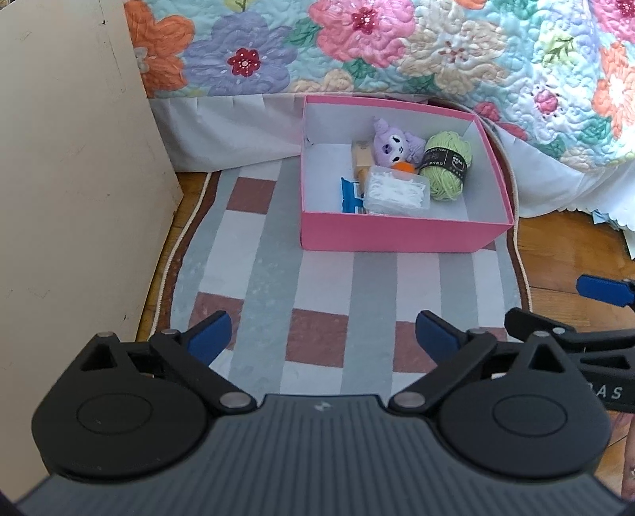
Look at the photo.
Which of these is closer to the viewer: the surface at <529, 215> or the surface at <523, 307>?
surface at <523, 307>

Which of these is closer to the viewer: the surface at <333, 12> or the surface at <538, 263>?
surface at <333, 12>

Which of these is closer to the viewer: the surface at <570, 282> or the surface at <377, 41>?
surface at <377, 41>

